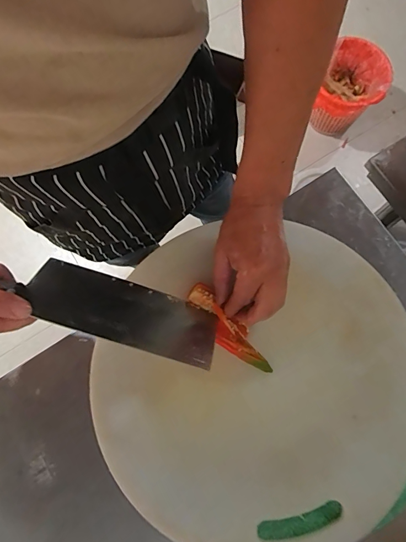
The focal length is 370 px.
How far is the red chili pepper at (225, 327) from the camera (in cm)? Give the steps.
Opposite edges: (191, 289), (269, 373)
Physical span ~ 13.0 cm
Apparent span = sqrt((269 - 191)**2 + (373 - 289)**2) = 115 px
Depth = focal length * physical span / apparent span = 370 * 13.0 / 115 = 41.8 cm
